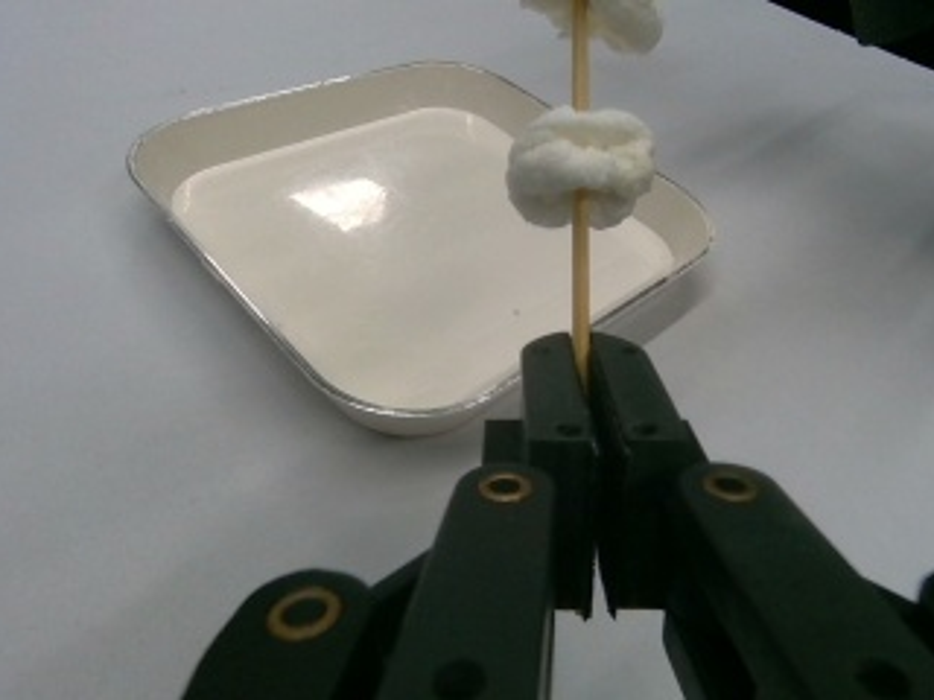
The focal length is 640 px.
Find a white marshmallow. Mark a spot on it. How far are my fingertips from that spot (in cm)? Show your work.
Where the fingertips would meet: pixel (565, 392), depth ≈ 11.4 cm
White marshmallow: pixel (582, 150), depth ≈ 8.8 cm
Ahead = object depth - fingertip depth = 8.8 - 11.4 = -2.6 cm
Right of the fingertips ≈ 0.0 cm
Down from the fingertips ≈ -3.5 cm
Distance = sqrt(ahead^2 + right^2 + down^2) = sqrt((-2.6)^2 + 0.0^2 + (-3.5)^2) = 4.4 cm
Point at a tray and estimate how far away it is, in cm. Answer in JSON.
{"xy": [328, 185], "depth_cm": 22.5}
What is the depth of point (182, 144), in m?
0.209
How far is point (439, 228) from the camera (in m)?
0.217
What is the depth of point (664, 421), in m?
0.079
